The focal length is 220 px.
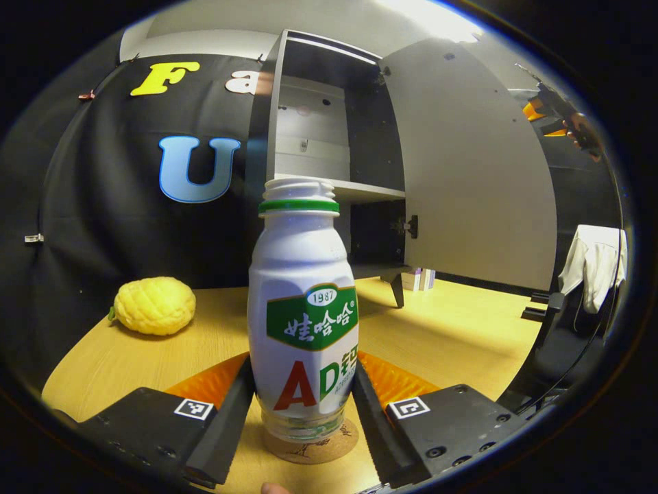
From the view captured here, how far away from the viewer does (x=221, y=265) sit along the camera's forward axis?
2.332 ft

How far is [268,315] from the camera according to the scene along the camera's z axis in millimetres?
81

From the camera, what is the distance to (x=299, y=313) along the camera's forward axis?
7.9 centimetres

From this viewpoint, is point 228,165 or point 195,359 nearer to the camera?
point 195,359

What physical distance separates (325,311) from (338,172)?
0.70 metres

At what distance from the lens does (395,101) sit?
1.581 feet

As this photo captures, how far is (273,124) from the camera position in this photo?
33.2cm

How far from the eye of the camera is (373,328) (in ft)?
1.41

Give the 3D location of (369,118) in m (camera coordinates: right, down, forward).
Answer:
(0.149, -0.477, 0.601)

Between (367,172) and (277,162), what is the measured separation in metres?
0.28

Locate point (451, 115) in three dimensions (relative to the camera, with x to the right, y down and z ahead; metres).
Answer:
(0.282, -0.322, 0.343)

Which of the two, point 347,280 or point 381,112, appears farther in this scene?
point 381,112

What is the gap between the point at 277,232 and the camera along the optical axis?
8.8 cm

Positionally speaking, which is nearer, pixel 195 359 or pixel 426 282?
pixel 195 359

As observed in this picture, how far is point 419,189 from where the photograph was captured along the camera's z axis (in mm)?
468

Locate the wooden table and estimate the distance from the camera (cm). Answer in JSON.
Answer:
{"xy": [445, 336], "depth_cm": 37.9}

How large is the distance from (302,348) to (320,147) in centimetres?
73.0

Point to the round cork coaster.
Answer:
[312,449]
